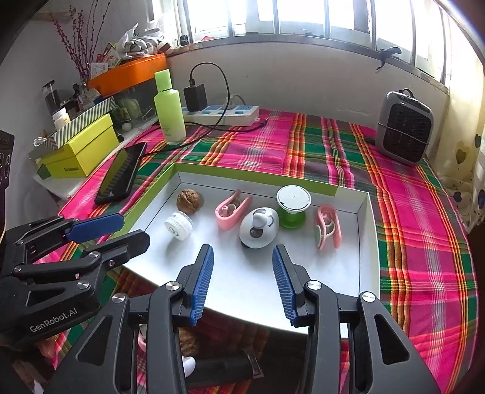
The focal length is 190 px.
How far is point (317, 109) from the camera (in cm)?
46.1
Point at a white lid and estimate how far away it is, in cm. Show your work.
Position in the image: (293, 198)
Opposite edges: (276, 199), (311, 199)
Span in the image = 311 - 276 = 35 px
Actual span ≈ 3.4 cm
Depth = focal length · actual span / span in the image = 190 · 3.4 / 35 = 18.5 cm
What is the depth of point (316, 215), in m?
0.18
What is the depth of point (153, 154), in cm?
33.0
